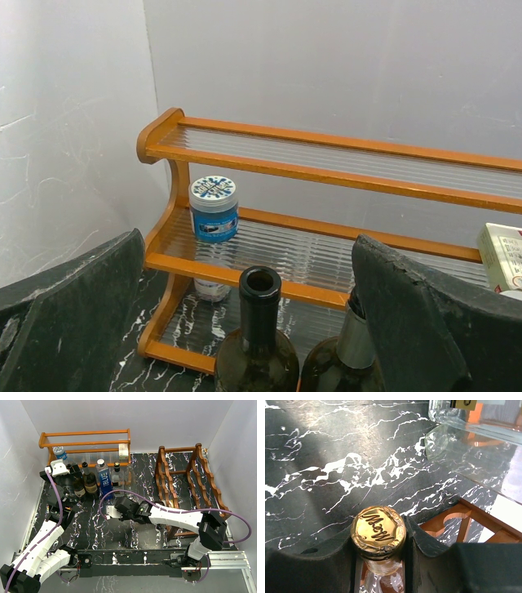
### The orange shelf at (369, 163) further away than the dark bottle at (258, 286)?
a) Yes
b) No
a

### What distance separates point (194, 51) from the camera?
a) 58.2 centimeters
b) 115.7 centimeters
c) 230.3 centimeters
a

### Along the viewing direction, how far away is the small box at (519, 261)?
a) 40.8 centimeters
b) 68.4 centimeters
a

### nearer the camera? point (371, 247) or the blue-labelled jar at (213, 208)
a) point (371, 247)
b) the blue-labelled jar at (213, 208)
a

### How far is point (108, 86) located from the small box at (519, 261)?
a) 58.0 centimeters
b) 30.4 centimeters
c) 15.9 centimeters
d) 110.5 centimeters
a

